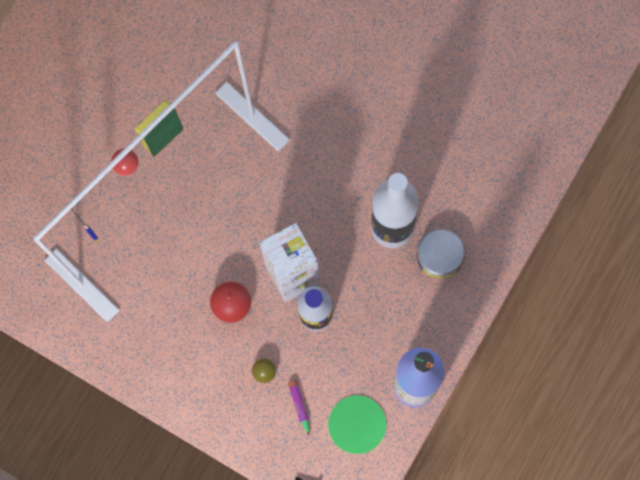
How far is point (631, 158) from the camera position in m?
3.15

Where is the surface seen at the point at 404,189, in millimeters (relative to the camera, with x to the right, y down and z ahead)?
(132, -79, 2174)

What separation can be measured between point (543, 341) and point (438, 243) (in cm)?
73.4

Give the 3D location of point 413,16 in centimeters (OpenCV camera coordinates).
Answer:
(17.2, -41.2, 255.5)

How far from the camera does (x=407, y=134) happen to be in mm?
2504

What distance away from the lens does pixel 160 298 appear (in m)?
2.45

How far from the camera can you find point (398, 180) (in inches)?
85.55

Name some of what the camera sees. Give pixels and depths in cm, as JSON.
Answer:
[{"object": "bottle", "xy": [394, 211], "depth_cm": 225.1}, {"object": "ball", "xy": [126, 163], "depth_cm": 213.2}]

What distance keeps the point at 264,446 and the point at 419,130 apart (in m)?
0.63

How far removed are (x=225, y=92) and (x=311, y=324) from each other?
467 mm

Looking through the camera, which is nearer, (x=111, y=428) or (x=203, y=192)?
(x=203, y=192)

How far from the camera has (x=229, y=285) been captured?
2.39 meters

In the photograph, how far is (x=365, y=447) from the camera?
2375 millimetres

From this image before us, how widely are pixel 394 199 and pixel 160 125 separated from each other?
1.276ft

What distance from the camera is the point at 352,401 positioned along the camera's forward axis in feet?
7.85

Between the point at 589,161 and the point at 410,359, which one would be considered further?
the point at 589,161

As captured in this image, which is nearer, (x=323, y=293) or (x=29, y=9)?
(x=323, y=293)

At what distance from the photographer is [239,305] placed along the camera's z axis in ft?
7.80
